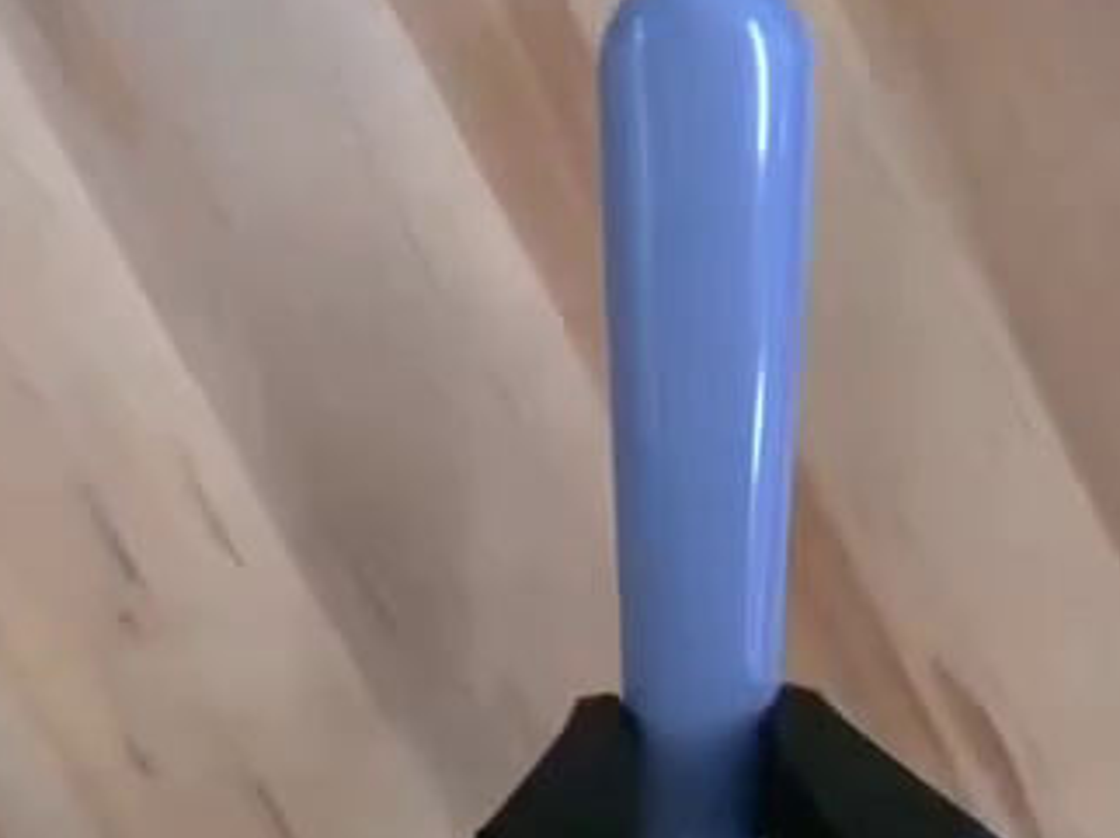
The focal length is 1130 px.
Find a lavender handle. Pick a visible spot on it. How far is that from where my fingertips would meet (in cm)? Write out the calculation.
Where the fingertips would meet: pixel (692, 745), depth ≈ 10.9 cm
Lavender handle: pixel (693, 342), depth ≈ 8.3 cm
Ahead = object depth - fingertip depth = 8.3 - 10.9 = -2.6 cm
Right of the fingertips ≈ -0.2 cm
Down from the fingertips ≈ -3.4 cm
Total distance = sqrt(ahead^2 + right^2 + down^2) = sqrt((-2.6)^2 + (-0.2)^2 + (-3.4)^2) = 4.3 cm
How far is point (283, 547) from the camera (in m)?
0.15
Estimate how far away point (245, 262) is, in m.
0.14
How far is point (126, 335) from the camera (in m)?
0.15
